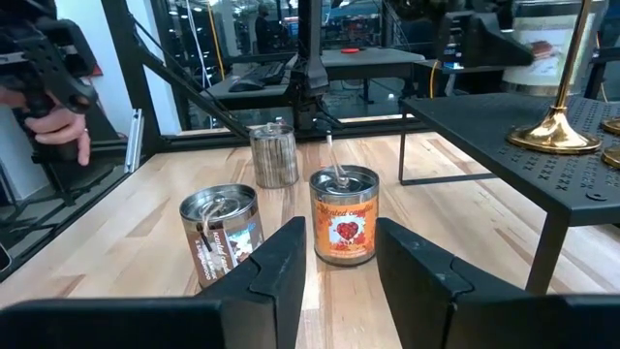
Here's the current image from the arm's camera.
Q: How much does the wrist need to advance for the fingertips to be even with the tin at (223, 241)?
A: 154 mm
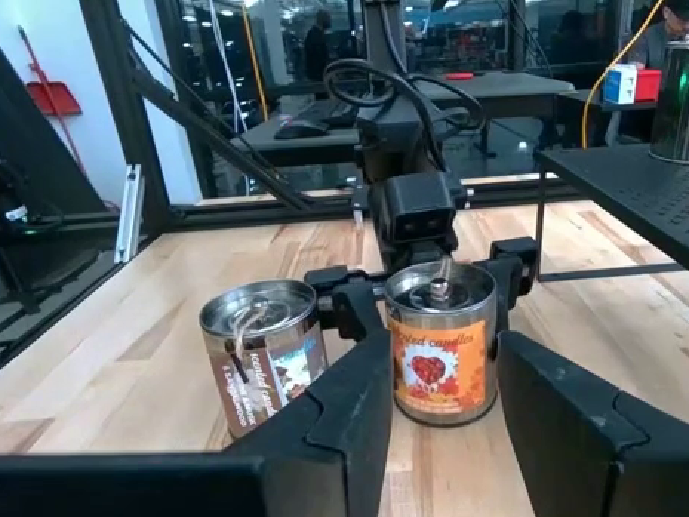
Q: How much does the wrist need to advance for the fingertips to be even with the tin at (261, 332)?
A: 158 mm
